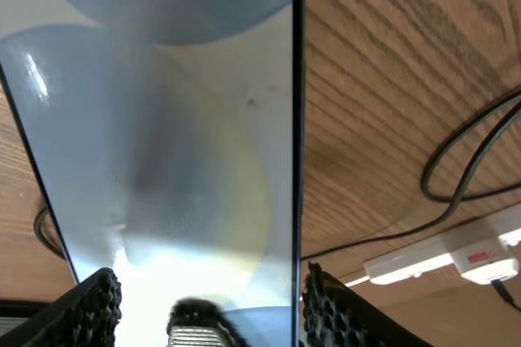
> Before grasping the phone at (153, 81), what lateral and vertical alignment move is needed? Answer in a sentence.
The offset is 12 millimeters to the left and 61 millimeters up.
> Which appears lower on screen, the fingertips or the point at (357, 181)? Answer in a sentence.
The fingertips are lower in the camera image.
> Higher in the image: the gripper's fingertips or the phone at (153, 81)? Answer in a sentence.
In the image, the phone at (153, 81) appears higher than the gripper's fingertips.
